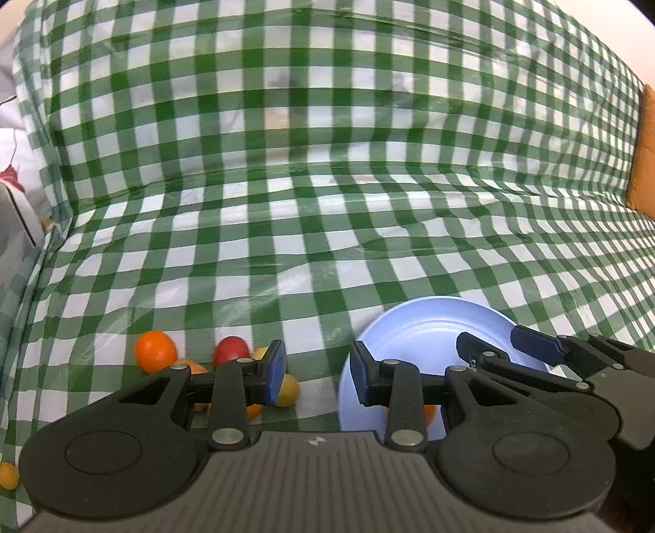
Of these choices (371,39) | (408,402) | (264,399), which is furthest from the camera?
(371,39)

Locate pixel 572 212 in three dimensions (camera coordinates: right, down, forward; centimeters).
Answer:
(48.9, -11.7, 42.7)

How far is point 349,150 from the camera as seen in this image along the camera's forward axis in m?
0.41

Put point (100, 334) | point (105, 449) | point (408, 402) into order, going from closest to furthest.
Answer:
point (105, 449), point (408, 402), point (100, 334)

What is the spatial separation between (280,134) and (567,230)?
495mm

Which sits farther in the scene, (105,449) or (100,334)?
(100,334)

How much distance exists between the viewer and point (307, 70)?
327 mm

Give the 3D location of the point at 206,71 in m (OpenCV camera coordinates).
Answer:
(-0.140, -0.248, 0.295)

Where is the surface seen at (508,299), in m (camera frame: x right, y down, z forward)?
(0.208, 0.029, 0.287)

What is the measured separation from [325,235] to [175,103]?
261 mm

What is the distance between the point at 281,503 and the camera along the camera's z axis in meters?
0.04

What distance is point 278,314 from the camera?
26.3 cm

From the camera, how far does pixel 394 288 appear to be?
0.940ft

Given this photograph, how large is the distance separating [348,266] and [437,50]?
351 mm

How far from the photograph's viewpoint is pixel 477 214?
1.225 ft

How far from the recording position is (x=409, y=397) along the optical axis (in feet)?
0.25

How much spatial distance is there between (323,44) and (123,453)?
0.42 metres

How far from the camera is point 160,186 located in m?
0.37

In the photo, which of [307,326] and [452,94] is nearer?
[307,326]

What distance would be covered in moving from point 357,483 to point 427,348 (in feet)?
0.70

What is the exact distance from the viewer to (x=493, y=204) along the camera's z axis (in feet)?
1.26

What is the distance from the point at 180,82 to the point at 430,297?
376 millimetres
